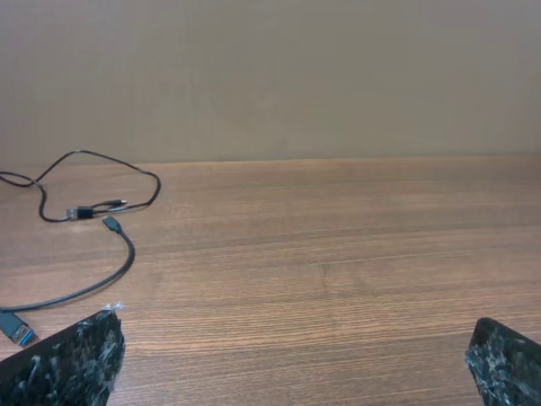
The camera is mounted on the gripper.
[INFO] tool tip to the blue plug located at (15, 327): 322 mm
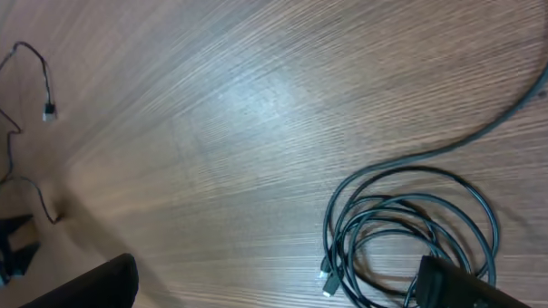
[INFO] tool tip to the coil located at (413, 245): 179 mm
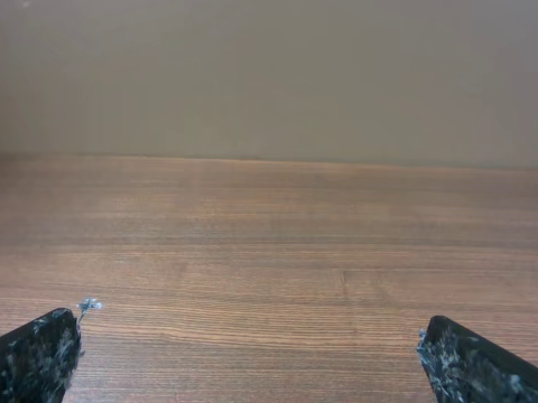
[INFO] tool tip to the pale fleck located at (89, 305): 284 mm
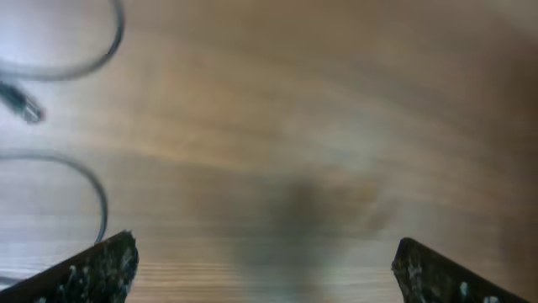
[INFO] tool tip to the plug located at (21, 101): 277 mm
